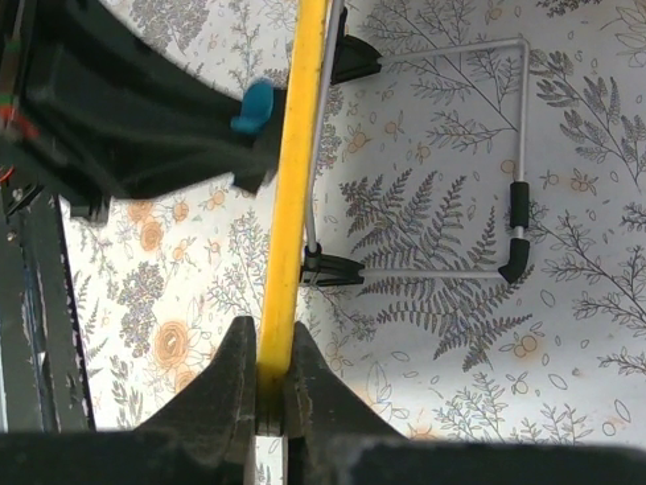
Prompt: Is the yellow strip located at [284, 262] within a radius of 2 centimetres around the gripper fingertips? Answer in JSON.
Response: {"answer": false}

